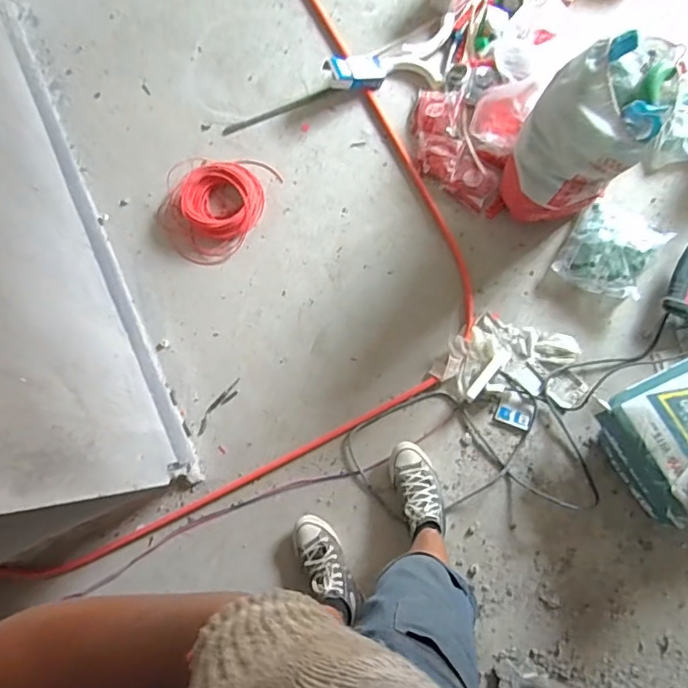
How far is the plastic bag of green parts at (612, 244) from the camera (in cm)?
144.7
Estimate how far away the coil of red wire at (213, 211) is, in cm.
152.9
